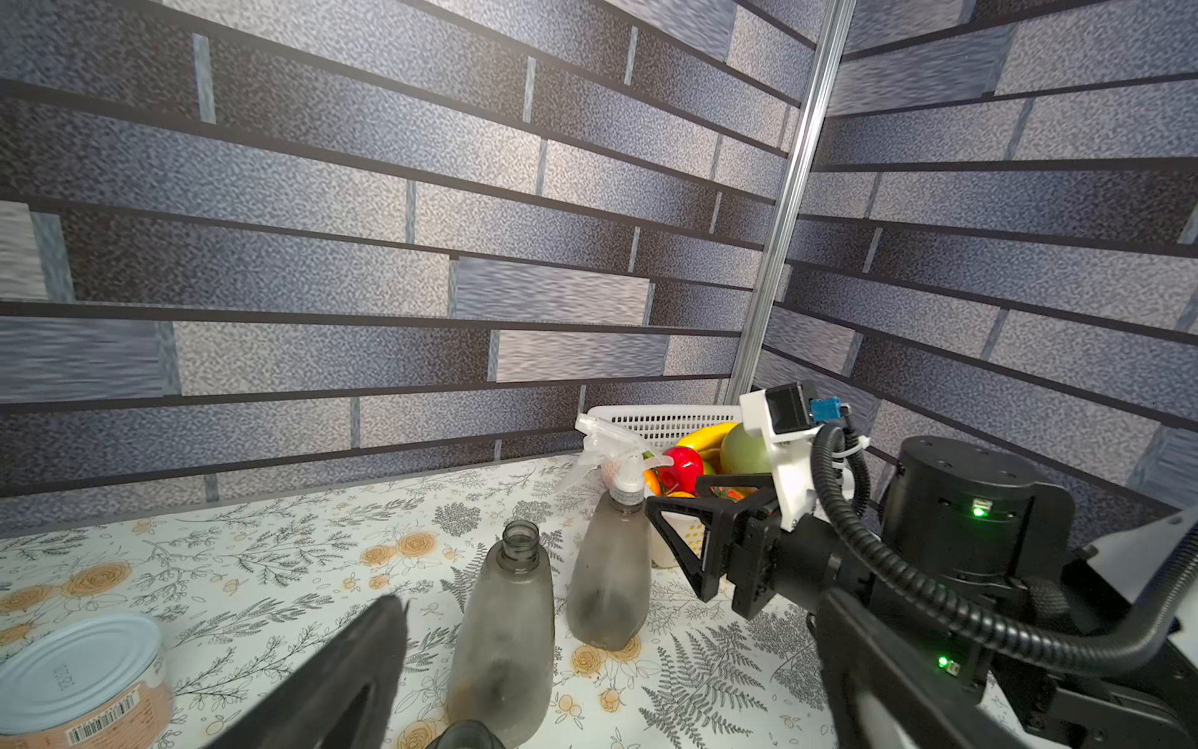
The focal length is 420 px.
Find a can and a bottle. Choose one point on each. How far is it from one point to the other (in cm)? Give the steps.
Can: at (110, 698), depth ≈ 24.9 cm
Bottle: at (501, 672), depth ≈ 29.0 cm
Difference across the image ≈ 22.3 cm
Depth difference = 29.0 − 24.9 = 4.1 cm
Distance = √(difference across the image² + depth difference²) = √(22.3² + 4.1²) = 22.7 cm
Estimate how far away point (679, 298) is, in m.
0.816
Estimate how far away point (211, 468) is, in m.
0.500
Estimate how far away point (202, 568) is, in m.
0.402
